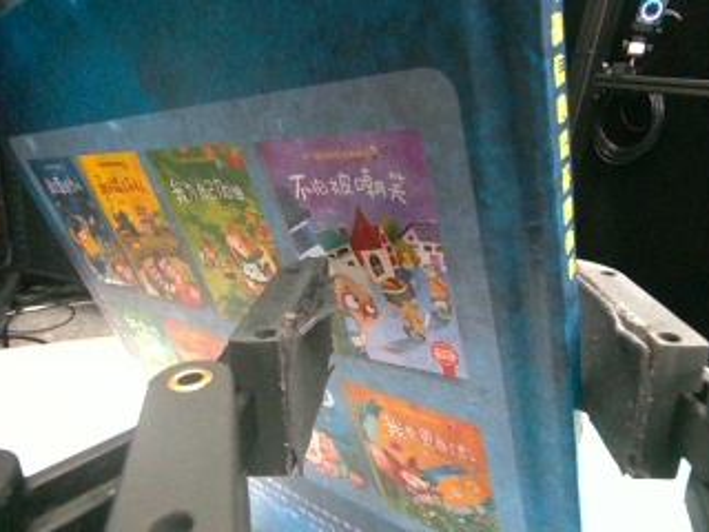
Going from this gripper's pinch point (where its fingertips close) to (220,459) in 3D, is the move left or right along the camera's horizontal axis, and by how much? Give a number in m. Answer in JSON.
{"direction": "left", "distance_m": 0.035}

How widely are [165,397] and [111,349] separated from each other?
484 mm

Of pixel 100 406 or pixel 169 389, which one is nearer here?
pixel 169 389

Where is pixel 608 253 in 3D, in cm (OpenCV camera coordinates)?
(86.5, -4.2, 156.6)

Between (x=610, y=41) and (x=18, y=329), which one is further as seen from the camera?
(x=18, y=329)

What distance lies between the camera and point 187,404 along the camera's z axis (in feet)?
0.215

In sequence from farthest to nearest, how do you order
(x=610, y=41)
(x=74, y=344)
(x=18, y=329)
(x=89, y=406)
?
1. (x=18, y=329)
2. (x=610, y=41)
3. (x=74, y=344)
4. (x=89, y=406)

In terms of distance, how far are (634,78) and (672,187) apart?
0.351 m

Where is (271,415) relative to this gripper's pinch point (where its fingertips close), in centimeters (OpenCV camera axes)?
(-3.3, 1.6, -3.3)

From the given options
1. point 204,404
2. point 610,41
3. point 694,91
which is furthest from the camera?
point 610,41

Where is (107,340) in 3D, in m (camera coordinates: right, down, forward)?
(-0.250, 0.076, 0.512)

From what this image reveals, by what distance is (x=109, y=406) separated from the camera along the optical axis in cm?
41.4

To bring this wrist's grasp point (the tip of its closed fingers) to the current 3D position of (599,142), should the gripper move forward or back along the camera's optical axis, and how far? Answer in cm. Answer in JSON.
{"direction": "forward", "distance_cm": 145.1}

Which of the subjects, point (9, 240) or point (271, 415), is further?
point (9, 240)

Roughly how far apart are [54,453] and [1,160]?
5.647 feet

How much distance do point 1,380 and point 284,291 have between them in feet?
1.496

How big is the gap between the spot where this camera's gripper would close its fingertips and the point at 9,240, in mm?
2074

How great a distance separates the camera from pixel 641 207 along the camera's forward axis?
57.40 inches

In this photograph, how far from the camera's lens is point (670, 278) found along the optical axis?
138.4 cm

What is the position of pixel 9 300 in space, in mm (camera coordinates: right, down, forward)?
(-1157, 116, 1725)

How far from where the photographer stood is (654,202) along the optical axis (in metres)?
1.421

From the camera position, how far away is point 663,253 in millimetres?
1399

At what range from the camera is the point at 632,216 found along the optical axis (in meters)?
1.483

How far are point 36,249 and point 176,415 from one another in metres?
2.078

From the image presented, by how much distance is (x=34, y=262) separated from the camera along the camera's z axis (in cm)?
183.6

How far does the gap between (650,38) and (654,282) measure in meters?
0.749

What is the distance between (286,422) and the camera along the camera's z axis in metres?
0.079
